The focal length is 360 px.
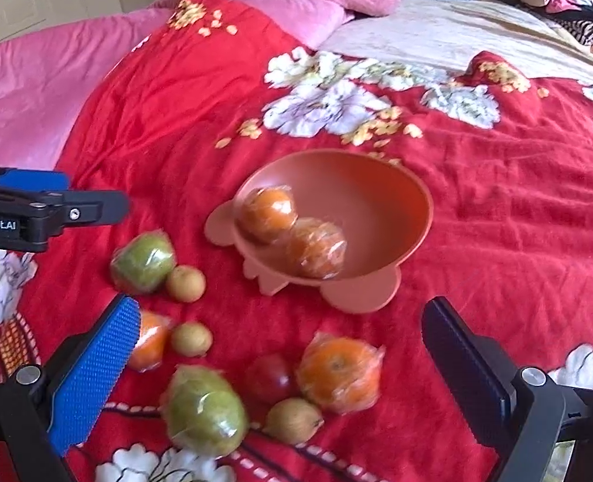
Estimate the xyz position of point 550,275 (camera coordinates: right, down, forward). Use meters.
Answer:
(0.171, 0.028, 0.198)

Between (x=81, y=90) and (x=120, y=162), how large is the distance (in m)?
0.124

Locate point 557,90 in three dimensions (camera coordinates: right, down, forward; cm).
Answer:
(43.2, -22.9, 43.3)

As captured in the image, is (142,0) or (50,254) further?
(142,0)

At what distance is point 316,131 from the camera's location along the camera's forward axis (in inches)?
14.89

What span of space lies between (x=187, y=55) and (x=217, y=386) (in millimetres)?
428

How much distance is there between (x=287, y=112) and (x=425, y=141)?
17.5 cm

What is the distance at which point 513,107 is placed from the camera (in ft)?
1.231

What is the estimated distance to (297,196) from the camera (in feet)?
0.996

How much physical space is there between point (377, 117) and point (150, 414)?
35.5 cm

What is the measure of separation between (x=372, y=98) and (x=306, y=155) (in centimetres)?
19.5

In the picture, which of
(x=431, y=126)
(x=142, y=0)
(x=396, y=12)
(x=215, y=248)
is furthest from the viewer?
(x=142, y=0)

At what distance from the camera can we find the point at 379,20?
3.018 feet

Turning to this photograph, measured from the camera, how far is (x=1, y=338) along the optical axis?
0.212 m

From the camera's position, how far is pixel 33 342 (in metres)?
0.208

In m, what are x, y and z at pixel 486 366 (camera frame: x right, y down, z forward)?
(0.045, 0.031, 0.074)

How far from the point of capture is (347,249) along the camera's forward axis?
259mm

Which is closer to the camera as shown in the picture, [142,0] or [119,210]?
[119,210]

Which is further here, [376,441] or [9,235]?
[376,441]

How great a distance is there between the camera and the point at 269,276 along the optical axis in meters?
0.235

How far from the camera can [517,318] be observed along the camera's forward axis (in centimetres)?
18.2

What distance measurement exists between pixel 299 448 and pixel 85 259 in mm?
224

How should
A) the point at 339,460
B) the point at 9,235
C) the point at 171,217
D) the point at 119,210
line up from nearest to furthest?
the point at 9,235
the point at 339,460
the point at 119,210
the point at 171,217
